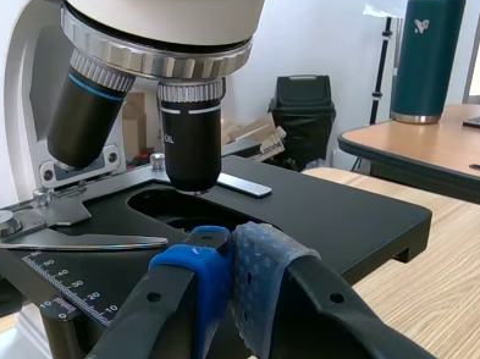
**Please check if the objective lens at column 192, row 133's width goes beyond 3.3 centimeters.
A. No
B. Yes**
A

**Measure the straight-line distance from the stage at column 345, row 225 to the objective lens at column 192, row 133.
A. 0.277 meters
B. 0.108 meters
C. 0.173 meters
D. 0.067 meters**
D

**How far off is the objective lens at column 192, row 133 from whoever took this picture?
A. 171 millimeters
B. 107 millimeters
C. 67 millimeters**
A

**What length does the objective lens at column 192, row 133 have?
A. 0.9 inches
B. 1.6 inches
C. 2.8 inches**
B

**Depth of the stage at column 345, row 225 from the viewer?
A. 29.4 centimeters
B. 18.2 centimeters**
B

